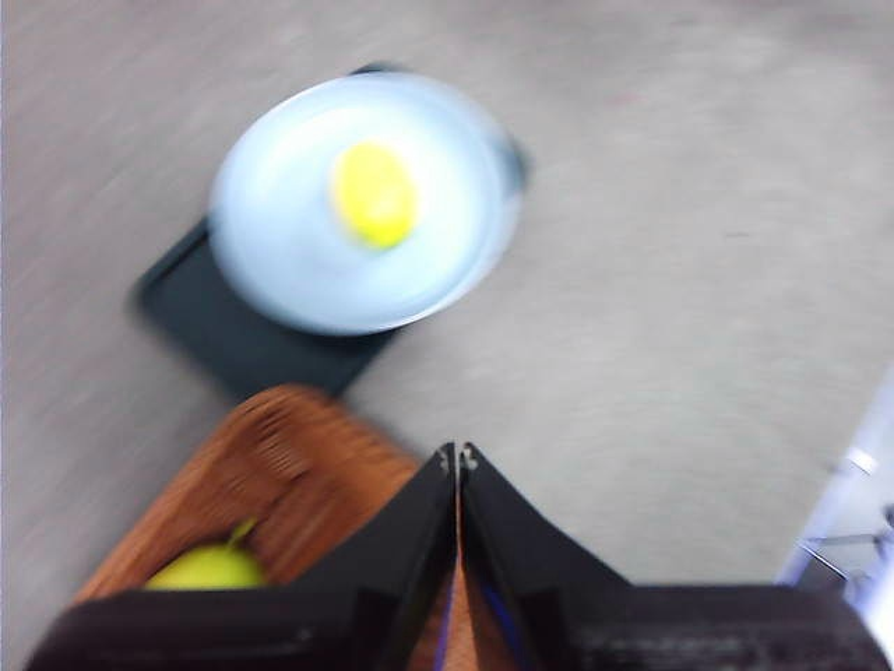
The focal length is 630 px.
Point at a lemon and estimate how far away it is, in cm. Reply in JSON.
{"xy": [375, 193], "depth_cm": 41.0}
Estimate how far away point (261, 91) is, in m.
0.51
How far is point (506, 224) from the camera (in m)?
0.46
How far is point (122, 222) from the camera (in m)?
0.48
